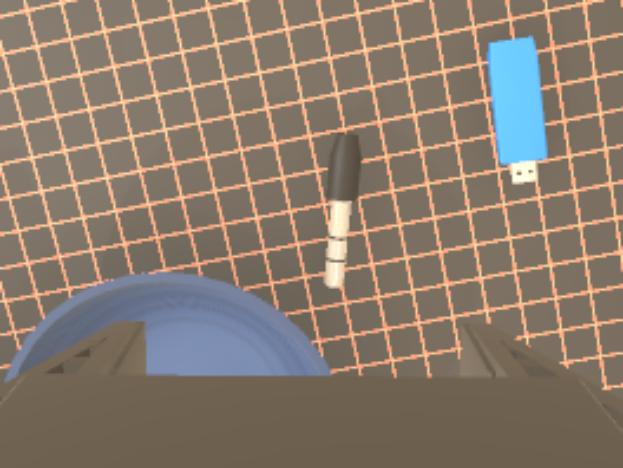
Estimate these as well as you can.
From the lens, the plug at (340, 206) is about 28.6 cm away.
The direct distance between the plug at (340, 206) and the point at (57, 76) works out to 10.2 cm.
The straight-line distance between the point at (345, 48) and the point at (489, 301) is 9.7 cm.
Seen from the camera, the point at (336, 43) lies at a depth of 28.3 cm.
The direct distance between the point at (109, 225) and the point at (336, 43) works out to 9.8 cm.
